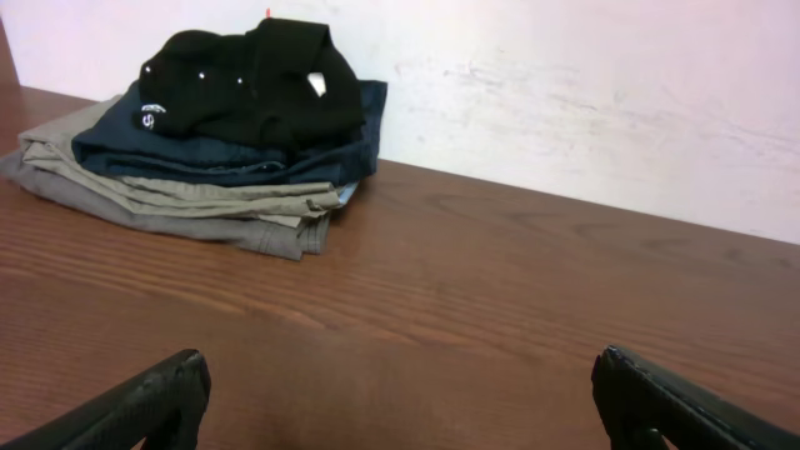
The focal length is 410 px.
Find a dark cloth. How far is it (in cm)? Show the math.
Position in the image: (229, 85)
Opposite edges: (141, 73), (358, 89)
Apparent span = sqrt((358 - 141)^2 + (89 - 73)^2) = 218 px
True span ≈ 21.9 cm
Depth = focal length * true span / apparent span = 410 * 21.9 / 218 = 41.2 cm
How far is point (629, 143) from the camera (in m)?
0.575
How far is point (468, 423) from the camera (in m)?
0.270
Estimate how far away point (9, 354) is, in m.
0.246
